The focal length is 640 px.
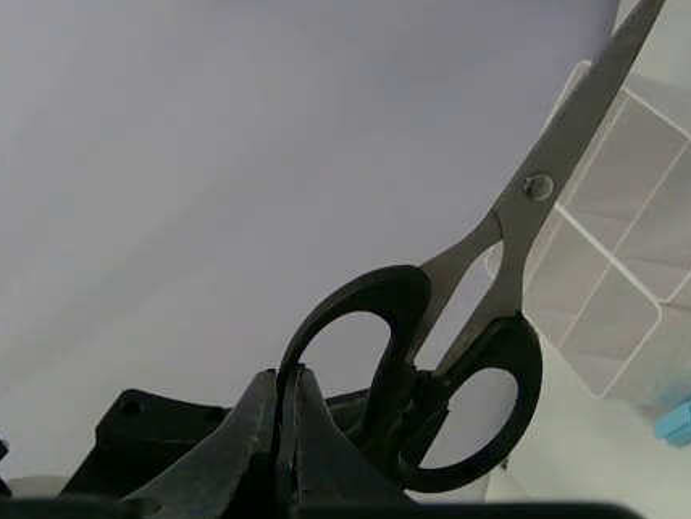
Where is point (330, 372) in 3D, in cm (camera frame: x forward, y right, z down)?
(75.0, -1.9, 13.4)

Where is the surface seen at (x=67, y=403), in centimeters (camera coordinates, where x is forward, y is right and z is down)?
(71.4, -32.4, 16.7)

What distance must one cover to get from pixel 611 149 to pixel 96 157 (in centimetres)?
50.3

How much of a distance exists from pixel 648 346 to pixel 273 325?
0.415m

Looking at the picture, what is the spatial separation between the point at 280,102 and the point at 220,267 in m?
0.193

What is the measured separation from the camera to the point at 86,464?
0.204 m

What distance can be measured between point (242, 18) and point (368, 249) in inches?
11.19

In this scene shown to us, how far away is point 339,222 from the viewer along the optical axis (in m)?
0.729

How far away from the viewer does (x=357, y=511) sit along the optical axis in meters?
0.033

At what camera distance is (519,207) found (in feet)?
0.434

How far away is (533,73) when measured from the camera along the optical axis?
733 millimetres

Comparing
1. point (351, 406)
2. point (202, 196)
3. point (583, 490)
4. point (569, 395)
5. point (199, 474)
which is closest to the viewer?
point (199, 474)

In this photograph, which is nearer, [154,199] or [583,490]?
[583,490]

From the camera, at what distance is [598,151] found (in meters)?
0.455

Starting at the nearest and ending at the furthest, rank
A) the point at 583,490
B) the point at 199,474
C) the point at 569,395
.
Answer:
the point at 199,474
the point at 583,490
the point at 569,395

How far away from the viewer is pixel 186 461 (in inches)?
3.48

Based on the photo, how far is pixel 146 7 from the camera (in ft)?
2.217

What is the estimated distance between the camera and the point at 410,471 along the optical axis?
15.4cm

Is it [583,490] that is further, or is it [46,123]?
[46,123]

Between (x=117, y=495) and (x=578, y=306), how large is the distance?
1.330 feet

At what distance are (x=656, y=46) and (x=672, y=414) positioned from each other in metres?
0.351

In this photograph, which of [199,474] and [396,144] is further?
[396,144]

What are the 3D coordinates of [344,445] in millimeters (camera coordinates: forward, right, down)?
(96, 0, 28)
